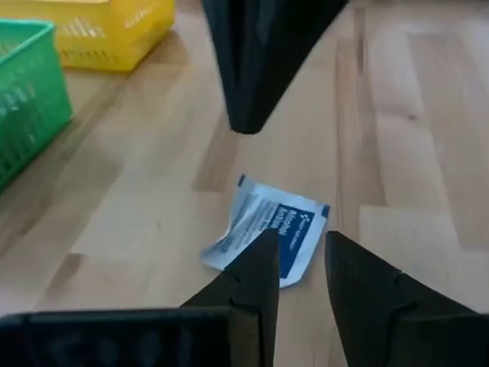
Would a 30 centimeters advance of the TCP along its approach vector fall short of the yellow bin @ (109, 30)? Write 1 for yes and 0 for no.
0
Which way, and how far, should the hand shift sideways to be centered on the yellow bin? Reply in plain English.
Approximately 12.5 centimeters left.
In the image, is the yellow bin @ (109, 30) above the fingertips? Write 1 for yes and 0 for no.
1.
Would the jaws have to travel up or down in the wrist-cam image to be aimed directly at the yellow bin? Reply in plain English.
Needs to go up.
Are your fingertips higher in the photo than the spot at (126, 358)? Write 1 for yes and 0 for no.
1.
